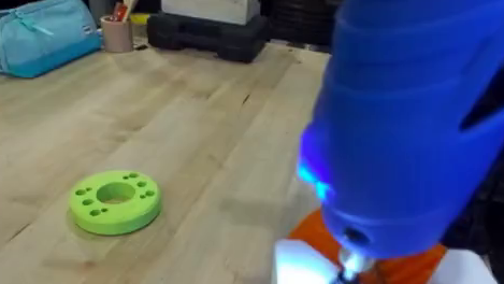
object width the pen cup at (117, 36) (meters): 0.053
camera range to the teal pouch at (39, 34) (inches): 25.8
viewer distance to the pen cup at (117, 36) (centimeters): 78.0
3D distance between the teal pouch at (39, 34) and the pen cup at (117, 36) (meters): 0.159
